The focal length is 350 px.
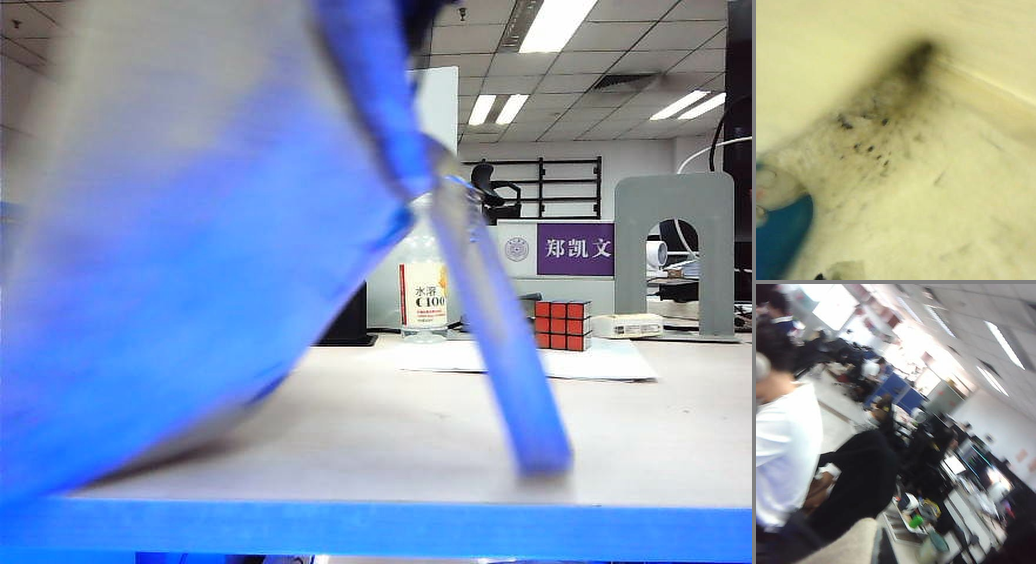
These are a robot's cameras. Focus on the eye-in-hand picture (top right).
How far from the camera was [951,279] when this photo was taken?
9.23 inches

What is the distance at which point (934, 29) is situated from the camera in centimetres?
30.2

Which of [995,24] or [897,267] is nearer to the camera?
[897,267]

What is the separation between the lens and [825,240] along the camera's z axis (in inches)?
8.78

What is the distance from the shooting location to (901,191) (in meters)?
0.251

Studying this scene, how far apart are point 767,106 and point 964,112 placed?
0.152m

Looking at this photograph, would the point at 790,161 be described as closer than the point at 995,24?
Yes

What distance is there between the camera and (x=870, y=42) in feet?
0.931

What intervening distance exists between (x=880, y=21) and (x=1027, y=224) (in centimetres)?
19.5

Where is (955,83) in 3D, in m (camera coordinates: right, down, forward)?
(0.047, -0.046, 0.292)

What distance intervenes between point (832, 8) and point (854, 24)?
0.022 metres

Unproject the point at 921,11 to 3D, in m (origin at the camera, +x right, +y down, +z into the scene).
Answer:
(0.021, -0.110, 0.304)

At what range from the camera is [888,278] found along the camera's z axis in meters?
0.224

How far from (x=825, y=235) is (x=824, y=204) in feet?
0.066

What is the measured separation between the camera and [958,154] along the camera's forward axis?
0.271m

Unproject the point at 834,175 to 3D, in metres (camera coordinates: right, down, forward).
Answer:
(-0.042, 0.025, 0.239)

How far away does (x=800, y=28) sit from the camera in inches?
10.76

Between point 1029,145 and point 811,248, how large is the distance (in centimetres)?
18.5

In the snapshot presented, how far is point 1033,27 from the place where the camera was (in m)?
0.325

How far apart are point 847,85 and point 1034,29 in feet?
0.582

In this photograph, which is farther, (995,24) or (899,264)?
(995,24)
